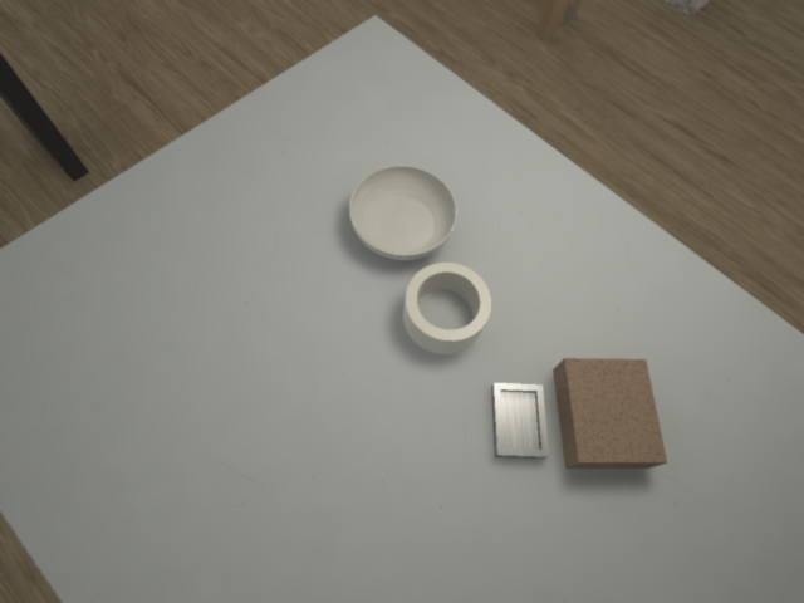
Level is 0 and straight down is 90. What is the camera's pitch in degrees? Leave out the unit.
65
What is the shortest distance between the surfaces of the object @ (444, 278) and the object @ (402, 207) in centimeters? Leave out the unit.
2
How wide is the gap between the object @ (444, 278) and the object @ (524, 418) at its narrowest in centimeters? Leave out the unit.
5
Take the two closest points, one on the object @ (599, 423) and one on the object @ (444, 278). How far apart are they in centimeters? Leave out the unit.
10
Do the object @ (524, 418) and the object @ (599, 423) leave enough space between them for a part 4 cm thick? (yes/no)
No
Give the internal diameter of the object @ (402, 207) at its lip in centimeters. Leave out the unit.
14
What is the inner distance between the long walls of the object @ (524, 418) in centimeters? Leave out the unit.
4
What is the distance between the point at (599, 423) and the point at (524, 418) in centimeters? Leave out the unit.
8
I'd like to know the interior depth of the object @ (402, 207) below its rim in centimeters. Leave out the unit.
4
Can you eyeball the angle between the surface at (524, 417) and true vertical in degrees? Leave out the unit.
90
